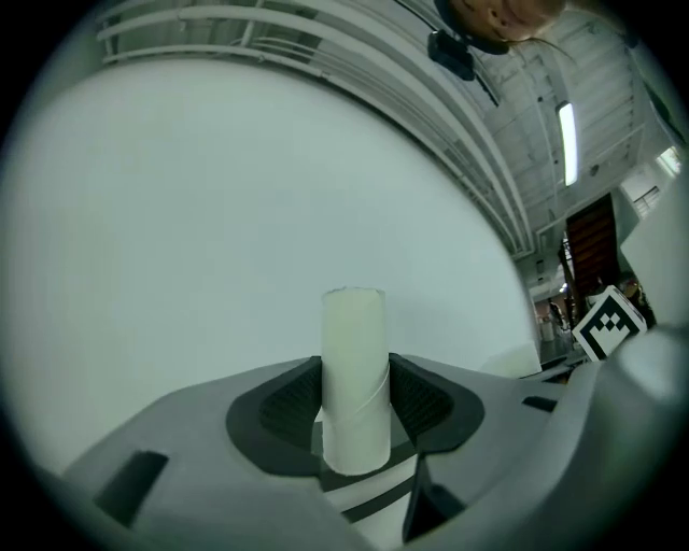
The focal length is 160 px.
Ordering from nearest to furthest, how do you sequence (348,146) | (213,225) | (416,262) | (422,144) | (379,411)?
(379,411)
(213,225)
(416,262)
(348,146)
(422,144)

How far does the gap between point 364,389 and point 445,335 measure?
292mm

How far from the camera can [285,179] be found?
0.24m

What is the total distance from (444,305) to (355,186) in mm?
328

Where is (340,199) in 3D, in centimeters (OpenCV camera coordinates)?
(-1.2, -14.0, 28.5)

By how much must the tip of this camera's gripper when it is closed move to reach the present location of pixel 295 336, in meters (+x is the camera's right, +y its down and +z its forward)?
(-0.066, 0.015, 0.060)

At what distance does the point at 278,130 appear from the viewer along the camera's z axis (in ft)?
0.94

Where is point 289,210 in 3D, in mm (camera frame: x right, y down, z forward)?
(-86, -96, 223)

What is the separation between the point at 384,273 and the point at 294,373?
22.0 centimetres

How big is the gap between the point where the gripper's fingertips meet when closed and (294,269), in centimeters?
12.9

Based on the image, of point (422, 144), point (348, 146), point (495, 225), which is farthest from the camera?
point (495, 225)

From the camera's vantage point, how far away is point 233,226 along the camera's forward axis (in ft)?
0.57

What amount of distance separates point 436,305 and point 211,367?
0.38m

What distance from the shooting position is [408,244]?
0.34m

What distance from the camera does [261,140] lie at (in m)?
0.25

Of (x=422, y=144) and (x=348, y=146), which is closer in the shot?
(x=348, y=146)

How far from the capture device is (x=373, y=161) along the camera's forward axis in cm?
42.6

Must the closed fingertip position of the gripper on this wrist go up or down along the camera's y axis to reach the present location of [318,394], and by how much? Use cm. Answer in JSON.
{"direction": "down", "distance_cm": 2.9}

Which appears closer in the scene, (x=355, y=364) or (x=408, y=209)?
(x=355, y=364)

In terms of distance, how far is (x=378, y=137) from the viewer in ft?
1.88

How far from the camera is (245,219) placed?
18.6 centimetres

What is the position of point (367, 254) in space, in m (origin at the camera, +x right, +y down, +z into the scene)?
(0.034, -0.034, 0.266)

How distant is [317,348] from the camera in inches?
6.95

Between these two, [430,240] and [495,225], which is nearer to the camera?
[430,240]

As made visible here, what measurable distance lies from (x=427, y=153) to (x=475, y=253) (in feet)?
3.25

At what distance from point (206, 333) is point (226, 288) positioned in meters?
0.05

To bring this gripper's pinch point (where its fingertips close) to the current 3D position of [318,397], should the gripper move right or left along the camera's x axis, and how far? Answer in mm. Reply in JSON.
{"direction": "left", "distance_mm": 28}
